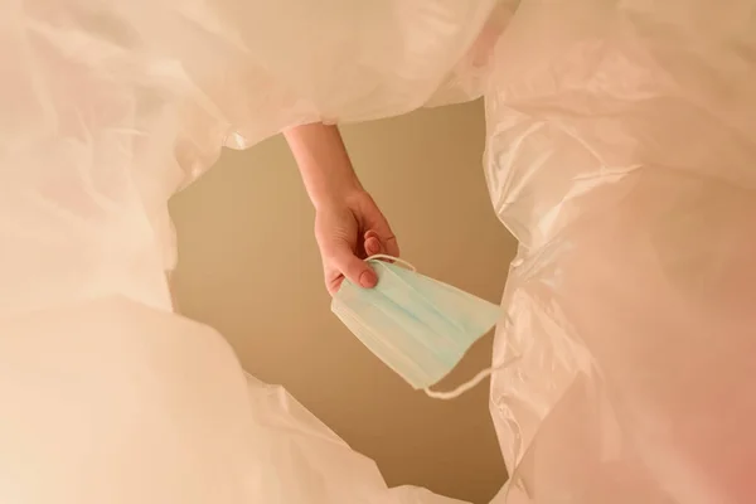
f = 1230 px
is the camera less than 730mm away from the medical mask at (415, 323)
No
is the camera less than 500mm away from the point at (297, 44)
No
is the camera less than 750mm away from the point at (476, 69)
No
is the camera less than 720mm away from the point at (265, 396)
No
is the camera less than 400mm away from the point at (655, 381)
No
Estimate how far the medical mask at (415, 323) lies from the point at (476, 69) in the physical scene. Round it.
Approximately 22cm
